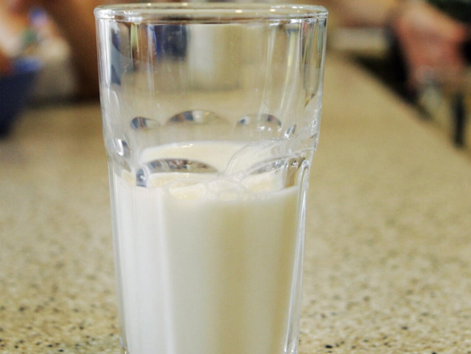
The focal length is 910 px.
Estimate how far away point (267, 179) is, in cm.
33.1
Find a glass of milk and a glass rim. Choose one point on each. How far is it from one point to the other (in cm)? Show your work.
Glass of milk: at (211, 198), depth ≈ 31.9 cm
Glass rim: at (209, 12), depth ≈ 30.6 cm
Gap across the image ≈ 6.3 cm
Depth gap = 31.9 − 30.6 = 1.3 cm
Straight-line distance = √(gap across the image² + depth gap²) = √(6.3² + 1.3²) = 6.4 cm
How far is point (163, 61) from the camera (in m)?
0.32
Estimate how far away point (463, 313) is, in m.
0.41
